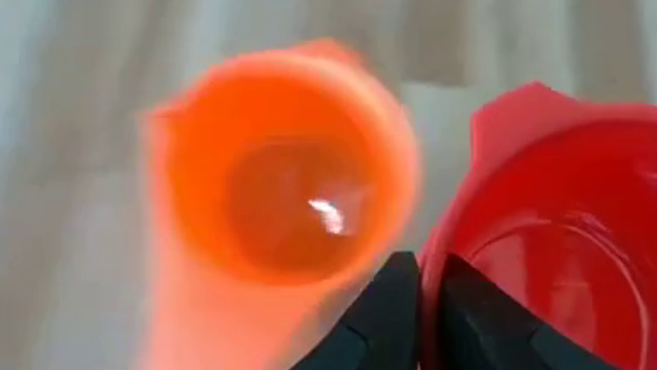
The spot at (534, 249) has a depth from the camera of 0.127m.
Of the spot at (156, 353) and the spot at (425, 74), the more remote from the camera is the spot at (425, 74).
The spot at (534, 249) and the orange cup at (282, 188) sit about 0.128m from each other.
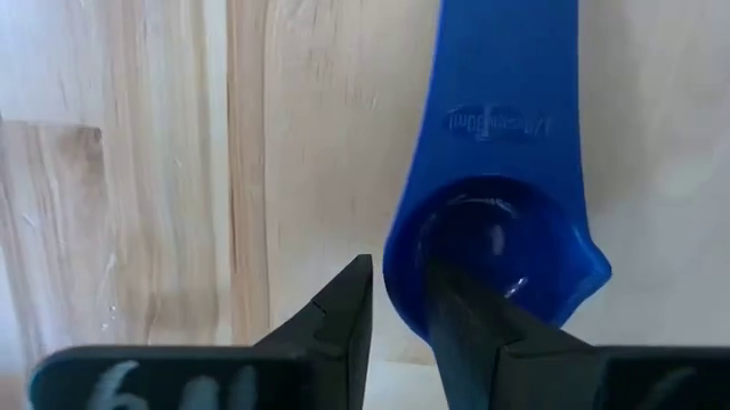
The blue cup at (495, 216) has a depth from the camera of 0.107m.
Of the spot at (71, 328) and the spot at (653, 181), the more remote from the camera is the spot at (71, 328).
The blue cup at (495, 216) and the spot at (468, 134) sit about 0.028m from each other.
